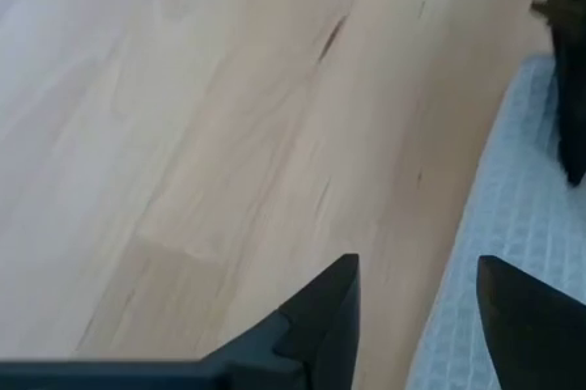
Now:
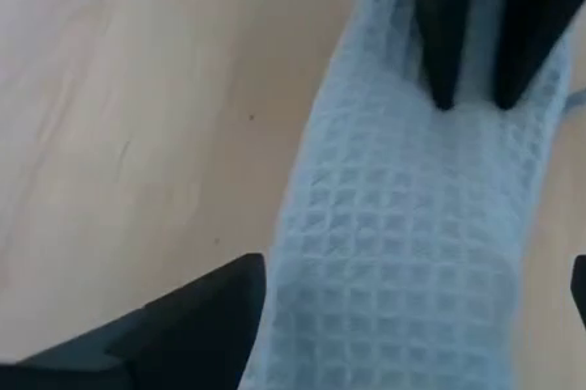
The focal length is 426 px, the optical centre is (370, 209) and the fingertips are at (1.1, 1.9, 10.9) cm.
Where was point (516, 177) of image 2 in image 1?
out of view
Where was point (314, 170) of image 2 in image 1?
[477, 224]
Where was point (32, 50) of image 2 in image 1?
[266, 106]
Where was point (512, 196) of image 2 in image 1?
out of view
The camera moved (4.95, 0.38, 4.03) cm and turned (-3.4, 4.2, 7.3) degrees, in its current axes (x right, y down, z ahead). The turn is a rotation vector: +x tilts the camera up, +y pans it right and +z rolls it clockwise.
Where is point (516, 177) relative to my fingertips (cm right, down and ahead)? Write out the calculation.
In image 1: out of view, so can't triangulate
Depth by eye ≈ 15.9 cm
Right of the camera = (x − centre x) × depth / focal length = (516 − 370) × 15.9 / 426 = 5.4 cm
Down from the camera = (y − centre y) × depth / focal length = (177 − 209) × 15.9 / 426 = -1.2 cm
Offset = (right, down, depth) − fingertips = (5.4, -1.2, 15.9) − (1.1, 1.9, 10.9) = (4.3, -3.1, 5.0) cm
Between the fingers? no
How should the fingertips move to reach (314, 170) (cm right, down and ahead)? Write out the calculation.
In image 1: (477, 224)
Lens distortion: small
Corrected for the turn = (477, 224) rotated by (3.4, -4.2, -7.3) degrees = (444, 187)
Disparity in x = 444 − 314 = 130 px
Pixels from centre = 444 − 370 = 74 px
Depth = (focal length × move right − pixels from centre × move ahead) / disparity = (426 × 4.95 − 74 × 4.03) / 130 = (2108.7 − 298.22) / 130 = 1810.48 / 130 = 13.9 cm
Right of the camera = (x − centre x) × depth / focal length = (314 − 370) × 13.9 / 426 = -1.8 cm
Down from the camera = (y − centre y) × depth / focal length = (170 − 209) × 13.9 / 426 = -1.3 cm
Offset = (right, down, depth) − fingertips = (-1.8, -1.3, 13.9) − (1.1, 1.9, 10.9) = (-2.9, -3.2, 3.0) cm
Between the fingers? no
